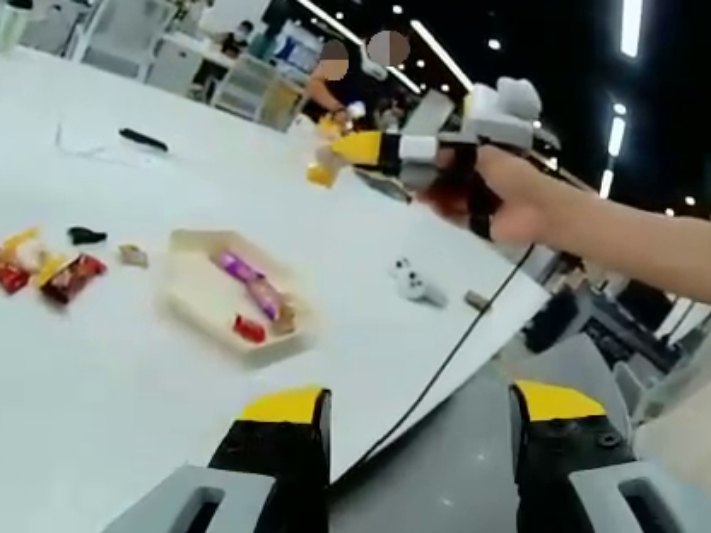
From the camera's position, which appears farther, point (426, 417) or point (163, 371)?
point (426, 417)

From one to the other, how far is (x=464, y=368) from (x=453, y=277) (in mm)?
470

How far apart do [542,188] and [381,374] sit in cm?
32.2

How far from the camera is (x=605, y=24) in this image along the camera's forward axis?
210.5cm

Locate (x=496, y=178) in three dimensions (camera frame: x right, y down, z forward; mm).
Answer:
(122, -76, 292)

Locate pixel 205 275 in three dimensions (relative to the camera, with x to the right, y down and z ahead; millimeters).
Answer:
(-193, 16, 441)

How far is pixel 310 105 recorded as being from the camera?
5.779 ft

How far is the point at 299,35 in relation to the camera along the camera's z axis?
178.03 inches

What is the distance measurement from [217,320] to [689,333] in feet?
11.358

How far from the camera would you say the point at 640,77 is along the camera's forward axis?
2.351 meters

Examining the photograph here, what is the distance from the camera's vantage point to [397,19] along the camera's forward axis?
173.93 inches

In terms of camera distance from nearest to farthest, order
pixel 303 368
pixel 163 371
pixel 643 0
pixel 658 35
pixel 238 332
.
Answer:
pixel 163 371, pixel 238 332, pixel 303 368, pixel 643 0, pixel 658 35

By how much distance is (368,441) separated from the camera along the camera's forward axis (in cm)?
36.3

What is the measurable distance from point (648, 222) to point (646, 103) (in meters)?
3.996

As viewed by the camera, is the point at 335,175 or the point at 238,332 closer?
the point at 335,175

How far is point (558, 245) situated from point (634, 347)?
3170 millimetres

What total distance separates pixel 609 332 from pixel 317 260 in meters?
2.955

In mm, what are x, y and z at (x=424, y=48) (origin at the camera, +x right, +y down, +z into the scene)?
(901, -3066, 4404)

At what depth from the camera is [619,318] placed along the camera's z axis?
8.667ft

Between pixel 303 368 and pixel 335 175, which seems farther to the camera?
pixel 303 368

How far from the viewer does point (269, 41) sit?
349.1cm

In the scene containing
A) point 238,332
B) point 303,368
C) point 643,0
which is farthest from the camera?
point 643,0

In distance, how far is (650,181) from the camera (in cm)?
380.8
